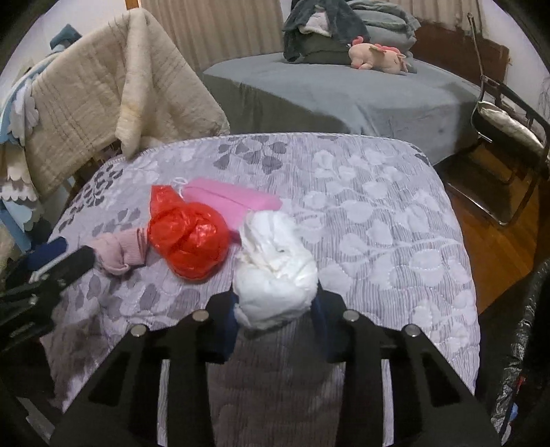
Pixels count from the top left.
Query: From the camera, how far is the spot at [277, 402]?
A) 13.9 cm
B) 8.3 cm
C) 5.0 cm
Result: B
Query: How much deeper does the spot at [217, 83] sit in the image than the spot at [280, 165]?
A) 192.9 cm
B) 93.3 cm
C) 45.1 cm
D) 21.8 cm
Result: B
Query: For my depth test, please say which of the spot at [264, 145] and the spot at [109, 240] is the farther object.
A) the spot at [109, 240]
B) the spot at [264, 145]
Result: B
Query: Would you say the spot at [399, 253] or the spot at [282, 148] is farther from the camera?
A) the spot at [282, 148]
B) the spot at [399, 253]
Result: A
